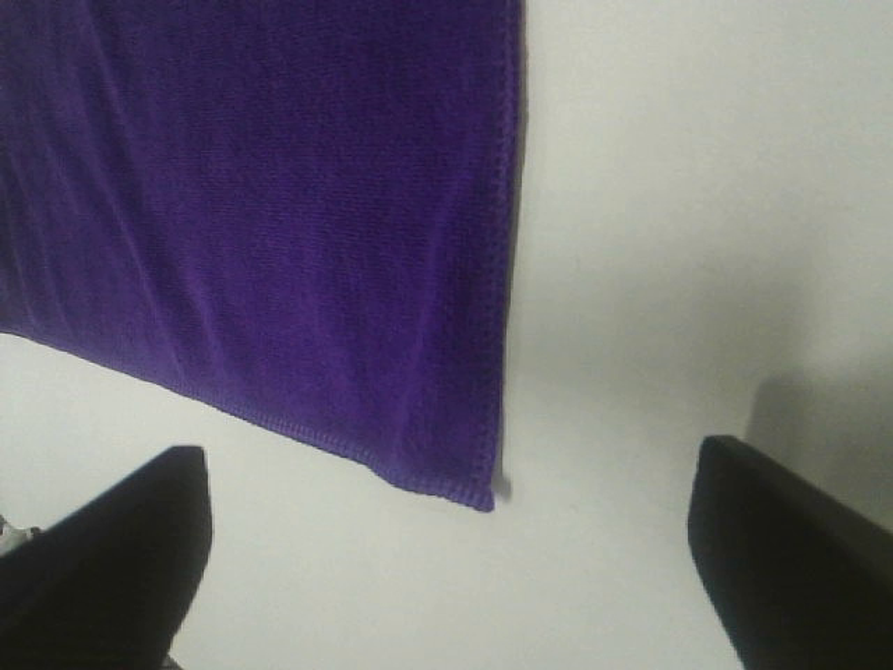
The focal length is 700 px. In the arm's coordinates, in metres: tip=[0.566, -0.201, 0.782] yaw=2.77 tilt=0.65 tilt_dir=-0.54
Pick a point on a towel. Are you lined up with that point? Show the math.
Towel: pixel (256, 194)
Where the gripper would land, going straight down: (578, 401)
Gap right in the image ≈ -0.110 m
Gap up in the image ≈ 0.039 m
Image right, in the arm's axes = (cos(yaw), sin(yaw)) = (cos(2.77), sin(2.77)) = (-0.932, 0.363)
Image up, in the arm's axes = (-sin(yaw), cos(yaw)) = (-0.363, -0.932)
Move = gap right × image right + gap up × image up = -0.110 × (-0.932, 0.363) + 0.039 × (-0.363, -0.932) = (0.088, -0.076) m
Goal = tip + move = (0.566, -0.201) + (0.088, -0.076) = (0.654, -0.277) m
Distance to move = √(0.088² + (-0.076)²) = 0.116 m
Lined up (within 0.02 m)? 0.116 ≥ 0.02, so no
